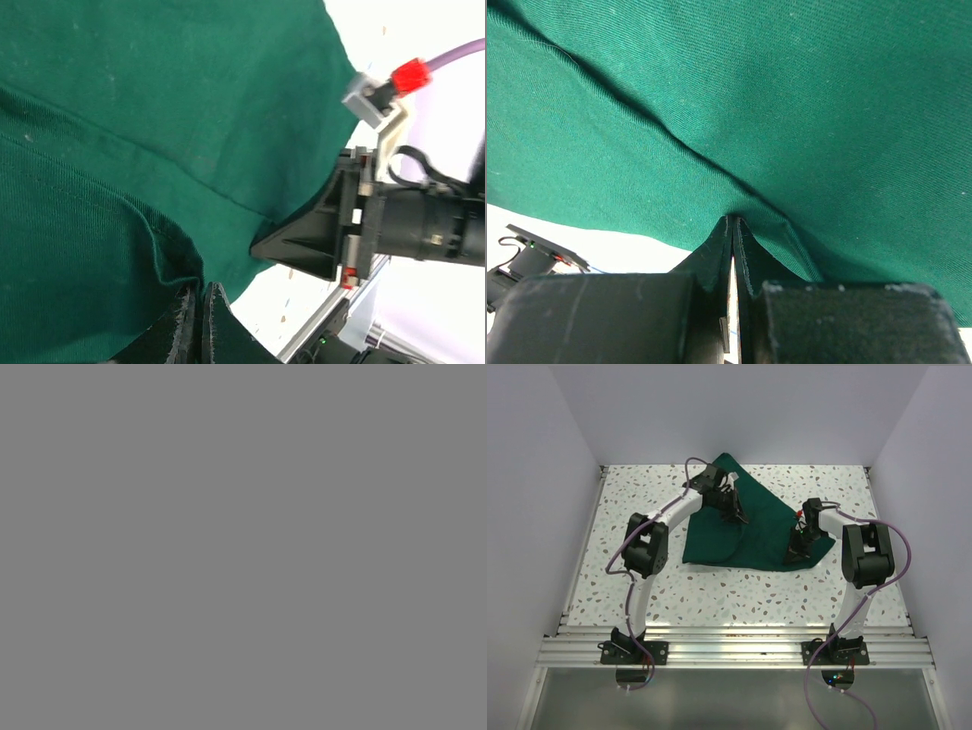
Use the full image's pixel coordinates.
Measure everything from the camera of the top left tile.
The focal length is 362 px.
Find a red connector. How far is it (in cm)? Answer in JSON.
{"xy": [409, 74], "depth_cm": 21.5}
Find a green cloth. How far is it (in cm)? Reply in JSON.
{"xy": [107, 139], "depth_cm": 18.6}
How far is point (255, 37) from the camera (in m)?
0.237
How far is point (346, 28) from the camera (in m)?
0.320
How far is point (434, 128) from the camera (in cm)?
55.0
